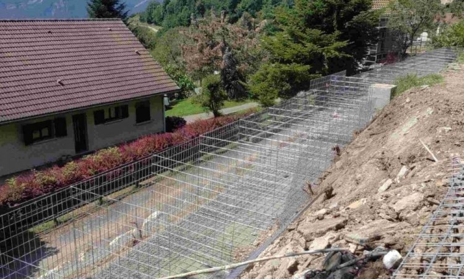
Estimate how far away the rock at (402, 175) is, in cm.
727.1
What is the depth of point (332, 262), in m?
4.781
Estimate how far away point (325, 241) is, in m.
5.453
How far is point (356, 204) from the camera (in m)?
6.621
